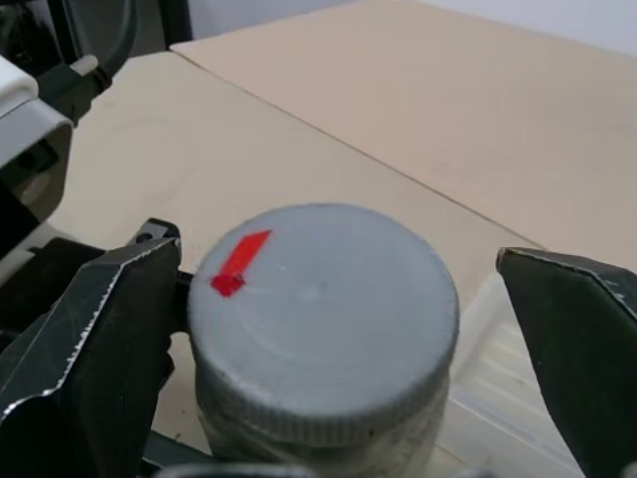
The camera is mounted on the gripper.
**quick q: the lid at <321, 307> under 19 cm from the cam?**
Yep

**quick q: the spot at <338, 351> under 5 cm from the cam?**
Nope

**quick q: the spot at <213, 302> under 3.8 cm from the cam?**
Nope

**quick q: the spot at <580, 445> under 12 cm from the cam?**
Yep

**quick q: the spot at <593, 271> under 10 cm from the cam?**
Yep

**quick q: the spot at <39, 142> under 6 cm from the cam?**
Nope

